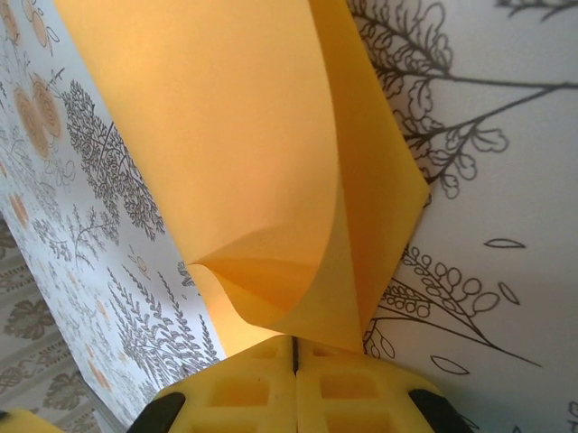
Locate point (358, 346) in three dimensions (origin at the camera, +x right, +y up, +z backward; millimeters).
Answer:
(14, -28, -76)

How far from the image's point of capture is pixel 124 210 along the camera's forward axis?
0.483 ft

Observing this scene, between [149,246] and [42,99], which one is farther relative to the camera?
[42,99]

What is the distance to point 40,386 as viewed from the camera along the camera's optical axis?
22.47 inches

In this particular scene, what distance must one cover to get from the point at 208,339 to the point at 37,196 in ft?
0.694

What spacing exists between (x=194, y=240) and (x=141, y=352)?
0.145 metres

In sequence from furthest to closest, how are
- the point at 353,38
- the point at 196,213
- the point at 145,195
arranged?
the point at 145,195, the point at 196,213, the point at 353,38

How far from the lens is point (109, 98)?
0.118 meters

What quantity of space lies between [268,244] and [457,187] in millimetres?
48

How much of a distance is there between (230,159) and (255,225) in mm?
17

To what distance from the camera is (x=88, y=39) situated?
4.42 inches

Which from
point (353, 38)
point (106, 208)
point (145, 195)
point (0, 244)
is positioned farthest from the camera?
point (0, 244)

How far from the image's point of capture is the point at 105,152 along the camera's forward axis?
5.46 inches

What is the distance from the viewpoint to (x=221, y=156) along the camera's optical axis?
8.7 centimetres

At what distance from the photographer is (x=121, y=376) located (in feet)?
0.994

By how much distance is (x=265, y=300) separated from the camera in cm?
9.6

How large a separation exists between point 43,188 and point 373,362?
252 mm

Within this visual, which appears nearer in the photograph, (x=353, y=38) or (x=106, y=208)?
(x=353, y=38)

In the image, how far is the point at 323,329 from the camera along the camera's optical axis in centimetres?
8.2

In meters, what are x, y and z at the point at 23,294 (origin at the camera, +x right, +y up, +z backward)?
(-0.427, -0.125, -0.554)

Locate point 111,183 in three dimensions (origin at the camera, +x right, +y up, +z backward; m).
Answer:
(-0.075, 0.014, -0.146)

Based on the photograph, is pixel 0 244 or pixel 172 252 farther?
pixel 0 244
